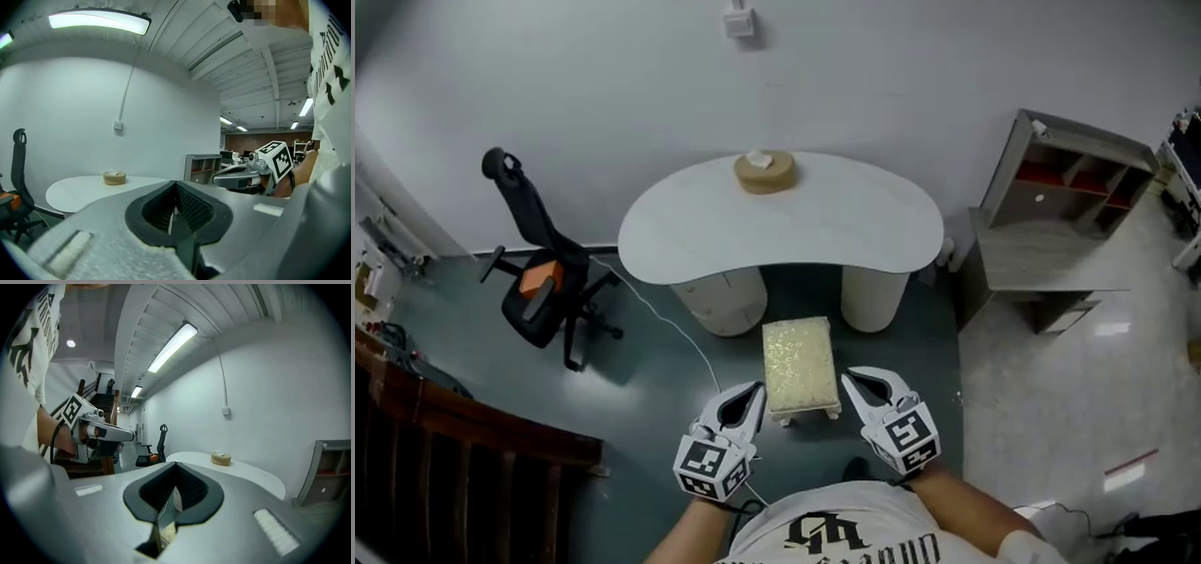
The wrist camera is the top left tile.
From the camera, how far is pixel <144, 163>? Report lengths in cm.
109.9

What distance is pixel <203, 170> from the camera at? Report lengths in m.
1.509

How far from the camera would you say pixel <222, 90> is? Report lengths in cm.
202.0

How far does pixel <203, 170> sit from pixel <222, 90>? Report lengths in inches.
81.2

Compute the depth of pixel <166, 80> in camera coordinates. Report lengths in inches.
49.5

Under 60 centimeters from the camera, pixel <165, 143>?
no

